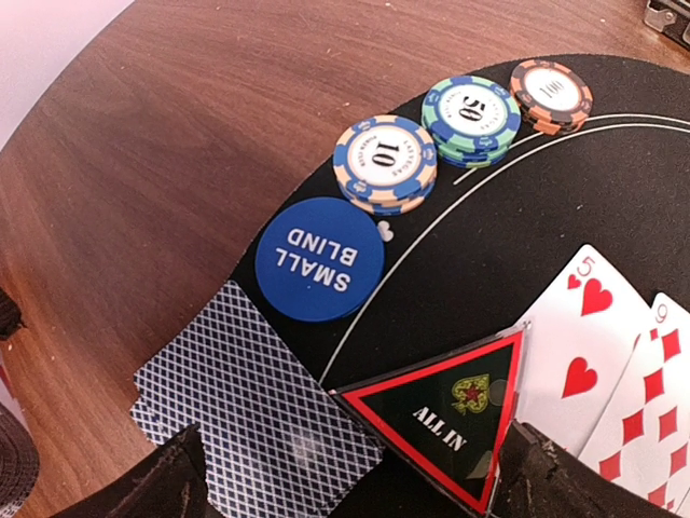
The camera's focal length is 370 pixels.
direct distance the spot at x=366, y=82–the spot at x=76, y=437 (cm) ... 22.8
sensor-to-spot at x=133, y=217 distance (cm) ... 16.3
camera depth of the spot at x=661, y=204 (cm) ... 12.0
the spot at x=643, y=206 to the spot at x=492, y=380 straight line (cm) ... 10.3
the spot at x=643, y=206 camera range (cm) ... 12.1
